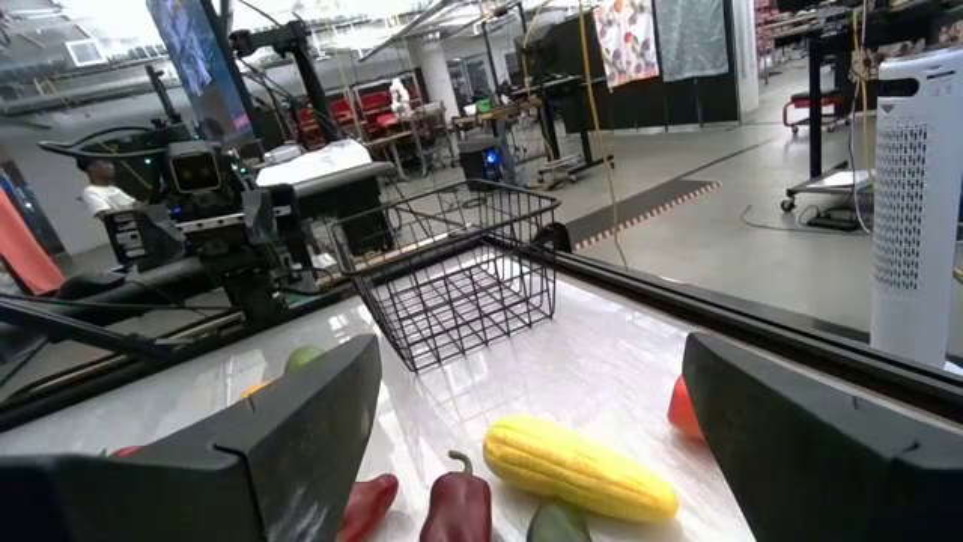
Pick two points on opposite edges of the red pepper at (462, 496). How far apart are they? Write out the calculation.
True size ≈ 3.3 cm
Endpoints: (431, 496), (491, 496)
Size in pixels = 491 − 431 = 60 px
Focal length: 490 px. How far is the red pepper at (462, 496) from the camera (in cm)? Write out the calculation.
Depth = focal length × true size ÷ size in pixels = 490 × 3.3 ÷ 60 = 26.9 cm
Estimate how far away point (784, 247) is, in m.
2.314
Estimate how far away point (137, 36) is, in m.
4.125
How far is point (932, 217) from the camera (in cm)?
116.8
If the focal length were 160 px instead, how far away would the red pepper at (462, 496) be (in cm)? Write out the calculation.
Depth = focal length × true size ÷ size in pixels = 160 × 3.3 ÷ 60 = 8.8 cm
